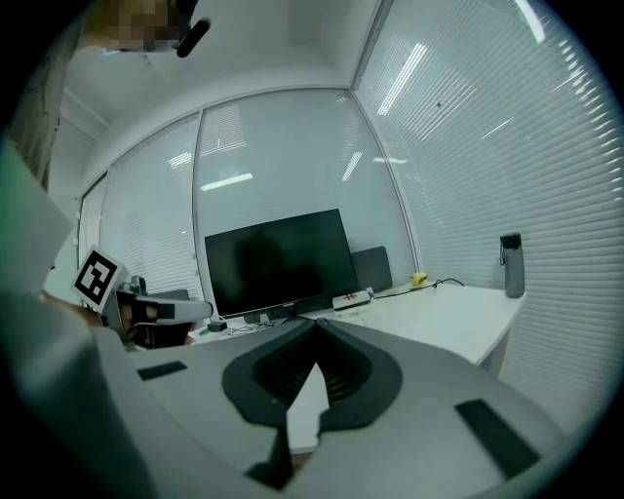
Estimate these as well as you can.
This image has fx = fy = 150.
estimated depth of point (211, 260): 55.7 cm
deeper of point (440, 203) and point (242, 164): point (242, 164)
point (424, 325) camera range: 36.3 cm
point (404, 241) depth: 83.5 cm
camera-to-point (368, 268) distance: 74.6 cm
